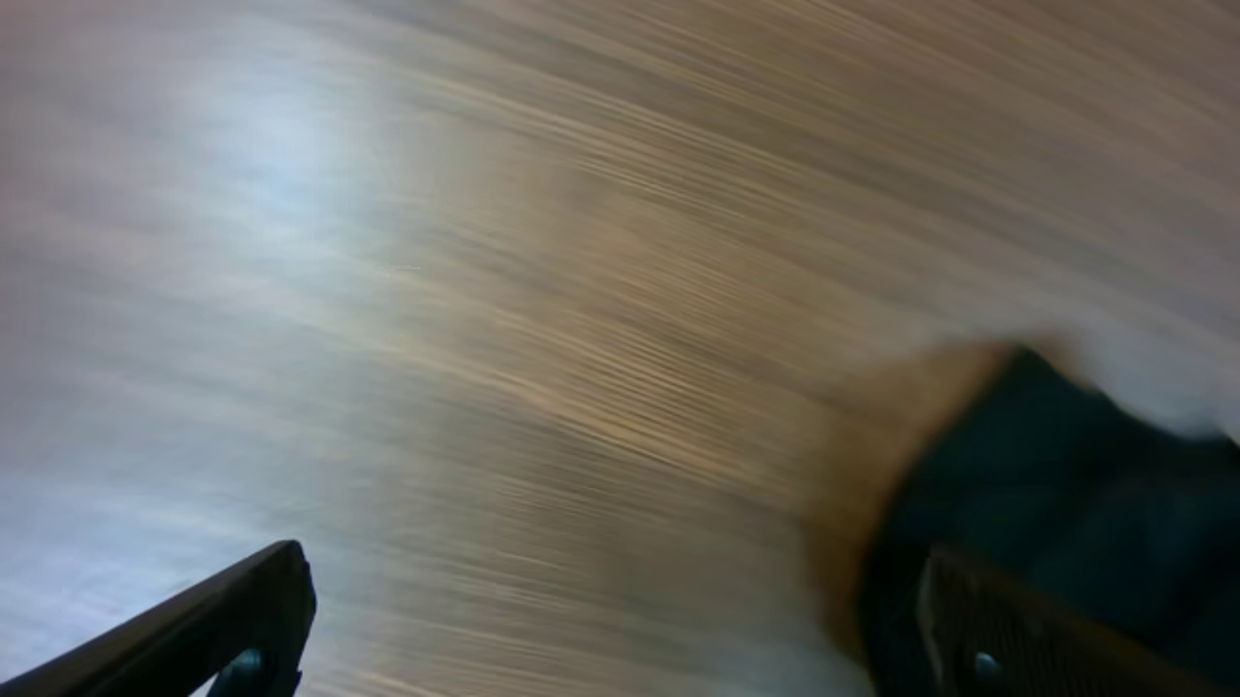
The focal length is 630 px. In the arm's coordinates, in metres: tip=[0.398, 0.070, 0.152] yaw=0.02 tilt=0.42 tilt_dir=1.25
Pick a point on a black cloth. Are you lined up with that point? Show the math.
Black cloth: pixel (1087, 500)
Where the gripper would land: (560, 407)
Error right in the picture: about 0.239 m
Error up in the picture: about -0.045 m
Picture right, in the arm's axes = (cos(yaw), sin(yaw)) = (cos(0.02), sin(0.02)) = (1.000, 0.020)
Picture up, in the arm's axes = (-sin(yaw), cos(yaw)) = (-0.020, 1.000)
Move = error right * picture right + error up * picture up = 0.239 * (1.000, 0.020) + (-0.045) * (-0.020, 1.000) = (0.240, -0.040) m
Goal = tip + move = (0.398, 0.070) + (0.240, -0.040) = (0.638, 0.030) m
Distance to move = sqrt(0.240^2 + (-0.040)^2) = 0.243 m
Lined up (within 0.02 m)? 0.243 >= 0.02, so no
